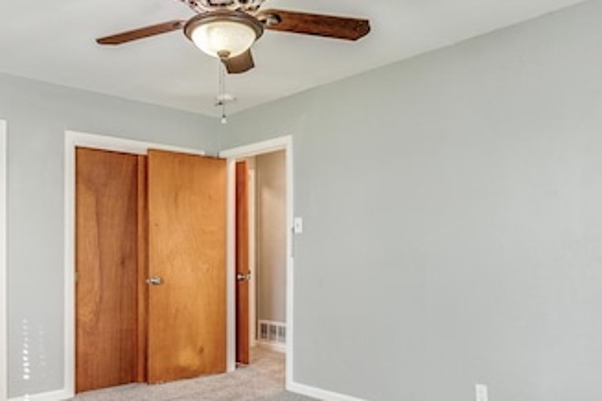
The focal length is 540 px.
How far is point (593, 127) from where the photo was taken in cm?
305

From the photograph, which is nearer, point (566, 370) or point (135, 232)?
point (566, 370)

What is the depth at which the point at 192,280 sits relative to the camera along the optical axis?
478 cm

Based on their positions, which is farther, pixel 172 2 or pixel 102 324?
pixel 102 324

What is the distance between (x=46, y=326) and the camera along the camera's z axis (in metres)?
3.92

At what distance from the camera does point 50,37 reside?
3261 mm

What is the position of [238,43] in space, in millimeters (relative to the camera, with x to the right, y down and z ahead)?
(-281, -669, 2343)

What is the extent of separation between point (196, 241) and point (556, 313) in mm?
2964

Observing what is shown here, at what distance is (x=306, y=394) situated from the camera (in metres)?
4.27

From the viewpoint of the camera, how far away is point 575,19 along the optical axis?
314 centimetres

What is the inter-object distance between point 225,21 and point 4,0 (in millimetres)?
1412

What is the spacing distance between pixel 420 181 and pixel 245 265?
8.27ft

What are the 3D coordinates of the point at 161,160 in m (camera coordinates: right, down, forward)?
(-1.24, -0.34, 4.64)

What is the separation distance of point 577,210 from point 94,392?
12.0ft

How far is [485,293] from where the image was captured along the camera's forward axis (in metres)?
3.37

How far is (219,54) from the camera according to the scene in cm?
239

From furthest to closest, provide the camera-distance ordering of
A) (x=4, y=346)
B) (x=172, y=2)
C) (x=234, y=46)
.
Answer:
(x=4, y=346) > (x=172, y=2) > (x=234, y=46)

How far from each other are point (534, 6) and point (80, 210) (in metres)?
3.49

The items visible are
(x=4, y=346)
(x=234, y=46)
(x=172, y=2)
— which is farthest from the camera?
(x=4, y=346)

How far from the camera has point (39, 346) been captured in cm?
387

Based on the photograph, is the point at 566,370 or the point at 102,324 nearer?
the point at 566,370

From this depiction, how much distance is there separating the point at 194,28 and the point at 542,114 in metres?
2.05

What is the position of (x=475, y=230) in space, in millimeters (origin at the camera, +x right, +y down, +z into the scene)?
(1061, 200, 3445)
